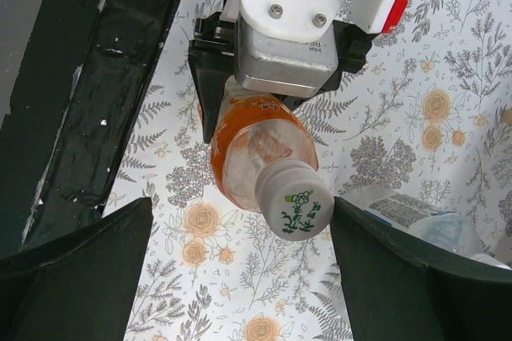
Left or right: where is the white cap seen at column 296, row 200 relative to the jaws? With respect to the fingers, the white cap seen at column 296, row 200 is located on the right.
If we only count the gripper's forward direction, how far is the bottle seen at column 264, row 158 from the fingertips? Projected onto the approach axis, the distance from the fingertips to the bottle seen at column 264, row 158 comes to 2.2 cm.
